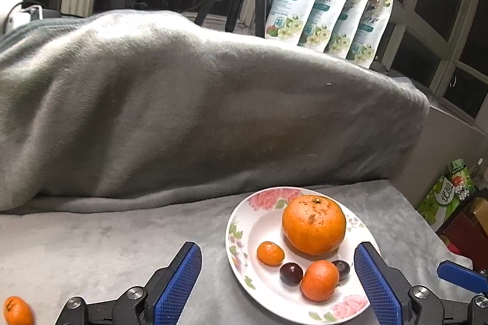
To drag a selection box from the center of the blanket-covered backrest located at <168, 111> to the center of the small kumquat located at <270, 254> in top-origin pixel coordinates, would the y displacement be positive or negative? -> Positive.
For someone opposite the camera, to bring the mandarin located at <320, 280> closer to the blanket-covered backrest located at <168, 111>, should I say move it to your left or right? -> Right.
Reading the photo right to left like a line of Arabic text, do you come to the mandarin located at <320, 280> before or after the photo's centre? -> Before.
If you sort the small kumquat located at <270, 254> and the blanket-covered backrest located at <168, 111> by x ascending, which is at index 0, the small kumquat located at <270, 254> or the blanket-covered backrest located at <168, 111>? -> The blanket-covered backrest.
